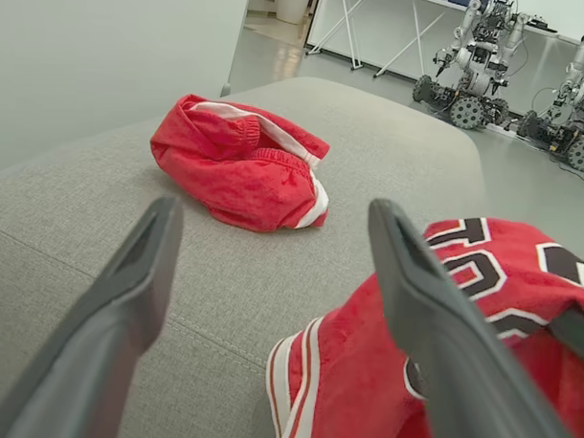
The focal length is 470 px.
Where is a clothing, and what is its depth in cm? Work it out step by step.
Location: (236, 153)
Edge pixels: (150, 139), (323, 189)
Apparent size = √((323 − 150)² + (189 − 139)²) = 180 px
Physical size ≈ 18.3 cm
Distance = focal length × physical size ÷ apparent size = 470 × 18.3 ÷ 180 = 47.8 cm
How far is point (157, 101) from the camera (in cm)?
119.0
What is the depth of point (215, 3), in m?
1.254
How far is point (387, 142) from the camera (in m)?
0.861
